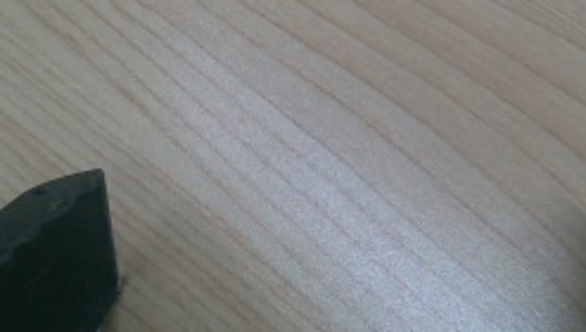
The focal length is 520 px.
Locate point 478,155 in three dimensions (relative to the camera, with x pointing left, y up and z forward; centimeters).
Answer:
(-3.9, 0.2, 10.6)

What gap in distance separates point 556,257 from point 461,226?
1.8 centimetres

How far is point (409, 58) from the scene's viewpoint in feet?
0.38

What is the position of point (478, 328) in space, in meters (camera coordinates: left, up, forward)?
(-0.033, -0.029, 0.091)

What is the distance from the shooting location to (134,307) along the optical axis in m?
0.10

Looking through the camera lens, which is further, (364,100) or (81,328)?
(364,100)

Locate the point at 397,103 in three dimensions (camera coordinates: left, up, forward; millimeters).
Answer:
(-23, 14, 112)

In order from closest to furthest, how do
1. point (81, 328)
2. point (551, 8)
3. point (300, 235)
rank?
1. point (81, 328)
2. point (300, 235)
3. point (551, 8)

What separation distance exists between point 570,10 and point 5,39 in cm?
13.6

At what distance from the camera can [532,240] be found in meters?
0.10

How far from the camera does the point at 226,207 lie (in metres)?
0.10

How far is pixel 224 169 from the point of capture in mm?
107

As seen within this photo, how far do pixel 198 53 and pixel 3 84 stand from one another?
0.04 metres

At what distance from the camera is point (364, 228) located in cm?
10.0

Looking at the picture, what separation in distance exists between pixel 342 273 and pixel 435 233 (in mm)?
20

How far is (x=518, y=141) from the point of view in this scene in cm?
10.6

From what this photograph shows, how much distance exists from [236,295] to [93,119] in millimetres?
50

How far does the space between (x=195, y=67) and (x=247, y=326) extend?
59 mm

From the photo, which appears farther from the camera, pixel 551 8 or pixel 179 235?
pixel 551 8

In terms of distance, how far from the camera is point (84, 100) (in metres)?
0.12

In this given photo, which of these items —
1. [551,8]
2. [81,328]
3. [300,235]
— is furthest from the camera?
[551,8]

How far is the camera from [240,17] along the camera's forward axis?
12.4 centimetres

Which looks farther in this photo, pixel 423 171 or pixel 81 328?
pixel 423 171
